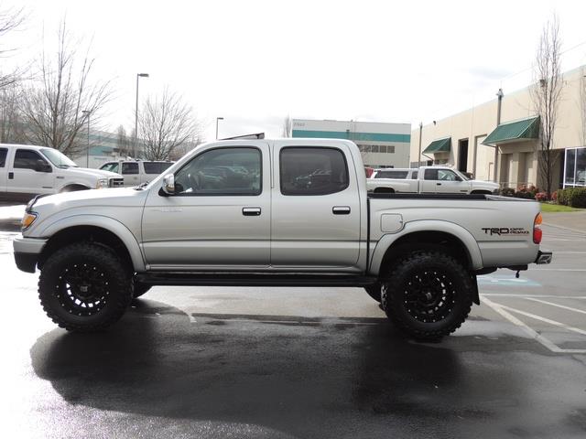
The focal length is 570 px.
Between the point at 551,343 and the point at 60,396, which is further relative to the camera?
the point at 551,343

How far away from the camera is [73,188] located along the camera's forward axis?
16250 mm

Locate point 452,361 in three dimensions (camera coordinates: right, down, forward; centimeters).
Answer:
(151, 134, 536)

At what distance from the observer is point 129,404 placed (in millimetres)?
4199

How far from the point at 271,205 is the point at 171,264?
1214 millimetres

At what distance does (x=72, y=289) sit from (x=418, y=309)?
11.9 feet

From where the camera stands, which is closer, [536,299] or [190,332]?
[190,332]

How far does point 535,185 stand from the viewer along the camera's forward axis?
107 ft

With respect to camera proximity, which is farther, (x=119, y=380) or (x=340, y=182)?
(x=340, y=182)

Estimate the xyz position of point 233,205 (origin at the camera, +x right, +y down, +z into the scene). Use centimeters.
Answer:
(-62, -15, 586)

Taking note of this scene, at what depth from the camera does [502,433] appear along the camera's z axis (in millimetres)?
3836

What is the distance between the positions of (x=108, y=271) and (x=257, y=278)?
5.00ft

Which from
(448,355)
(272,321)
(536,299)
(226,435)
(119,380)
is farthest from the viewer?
(536,299)

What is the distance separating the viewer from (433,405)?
429 cm

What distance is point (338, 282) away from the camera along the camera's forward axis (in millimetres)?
5863

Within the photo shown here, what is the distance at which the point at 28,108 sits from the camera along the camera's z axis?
1179 inches

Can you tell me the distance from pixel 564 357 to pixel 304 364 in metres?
2.56

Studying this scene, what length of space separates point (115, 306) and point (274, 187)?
205 cm

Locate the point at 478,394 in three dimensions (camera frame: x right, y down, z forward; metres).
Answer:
(1.48, 1.40, 4.55)

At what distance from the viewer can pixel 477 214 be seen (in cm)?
592

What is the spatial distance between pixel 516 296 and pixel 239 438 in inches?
236

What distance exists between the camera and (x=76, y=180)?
16016mm

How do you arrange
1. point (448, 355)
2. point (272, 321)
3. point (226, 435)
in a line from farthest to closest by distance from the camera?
point (272, 321)
point (448, 355)
point (226, 435)
